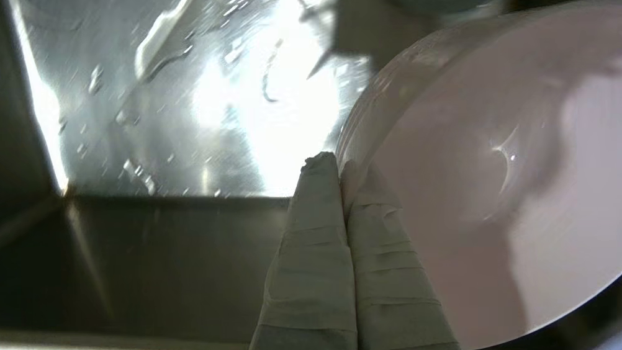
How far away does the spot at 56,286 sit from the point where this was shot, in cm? Close to 32.5 cm.
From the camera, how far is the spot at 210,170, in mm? Maybe 428 mm.
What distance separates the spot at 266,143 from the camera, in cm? The depth is 41.6 cm.
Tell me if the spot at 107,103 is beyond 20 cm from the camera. Yes
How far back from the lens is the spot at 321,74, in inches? Roughly 15.5 in.
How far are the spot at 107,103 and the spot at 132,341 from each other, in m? Close to 0.258 m.
